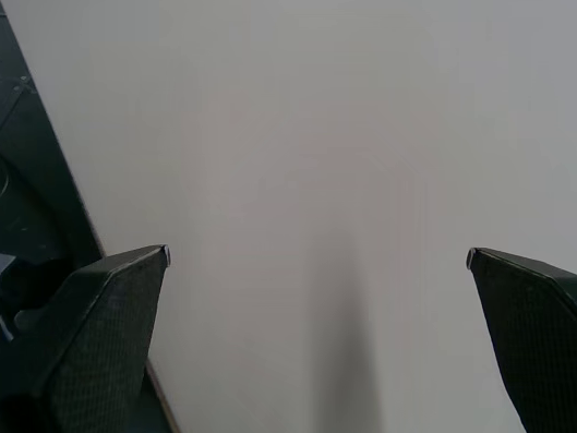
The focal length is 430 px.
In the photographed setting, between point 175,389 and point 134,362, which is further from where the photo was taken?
point 175,389

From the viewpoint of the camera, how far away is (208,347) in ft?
0.407

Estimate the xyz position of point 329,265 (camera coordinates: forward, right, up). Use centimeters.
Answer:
(14.9, 1.4, -1.7)

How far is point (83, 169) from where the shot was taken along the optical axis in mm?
156

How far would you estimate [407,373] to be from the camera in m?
0.131

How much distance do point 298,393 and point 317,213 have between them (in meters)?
0.065

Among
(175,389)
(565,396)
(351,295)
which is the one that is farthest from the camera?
(351,295)

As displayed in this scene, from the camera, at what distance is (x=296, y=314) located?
0.136 m

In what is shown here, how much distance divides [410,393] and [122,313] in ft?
0.300

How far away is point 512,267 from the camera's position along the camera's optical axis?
8.2 centimetres

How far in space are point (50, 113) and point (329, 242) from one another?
118 millimetres

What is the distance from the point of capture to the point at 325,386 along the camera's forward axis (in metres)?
0.126

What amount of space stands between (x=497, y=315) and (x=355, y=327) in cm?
5.7

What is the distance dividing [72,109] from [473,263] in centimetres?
15.4

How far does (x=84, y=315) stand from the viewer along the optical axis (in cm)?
6.3

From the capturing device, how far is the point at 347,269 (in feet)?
0.488

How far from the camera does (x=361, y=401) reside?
0.125 meters

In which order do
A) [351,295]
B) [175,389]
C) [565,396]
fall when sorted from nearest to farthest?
1. [565,396]
2. [175,389]
3. [351,295]

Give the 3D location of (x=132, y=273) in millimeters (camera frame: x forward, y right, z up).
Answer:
(81, -29, -11)

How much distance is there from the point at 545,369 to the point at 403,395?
0.064 metres

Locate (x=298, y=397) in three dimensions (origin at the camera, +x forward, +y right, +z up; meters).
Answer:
(0.123, 0.003, -0.052)

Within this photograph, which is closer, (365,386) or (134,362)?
(134,362)

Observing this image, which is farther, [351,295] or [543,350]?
[351,295]
